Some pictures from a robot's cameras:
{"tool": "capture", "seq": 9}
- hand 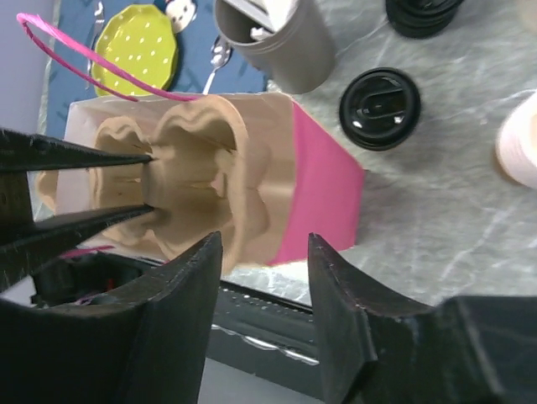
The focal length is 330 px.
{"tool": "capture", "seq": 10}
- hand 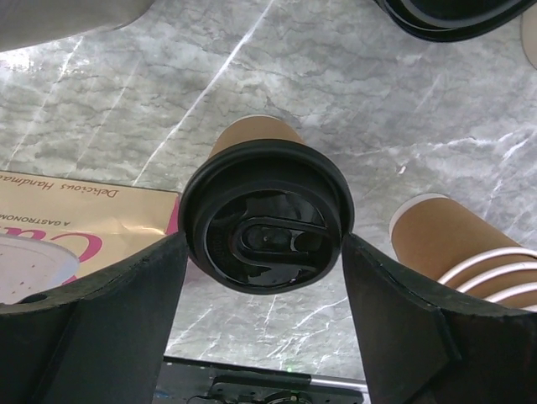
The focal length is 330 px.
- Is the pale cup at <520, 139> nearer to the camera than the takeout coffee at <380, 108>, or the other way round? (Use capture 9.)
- The closer one is the pale cup.
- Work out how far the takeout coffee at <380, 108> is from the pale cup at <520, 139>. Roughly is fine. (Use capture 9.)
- Roughly 0.13 meters.
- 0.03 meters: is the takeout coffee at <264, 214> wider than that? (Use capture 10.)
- yes
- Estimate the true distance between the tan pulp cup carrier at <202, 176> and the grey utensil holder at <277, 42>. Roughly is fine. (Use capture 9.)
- Roughly 0.20 meters.
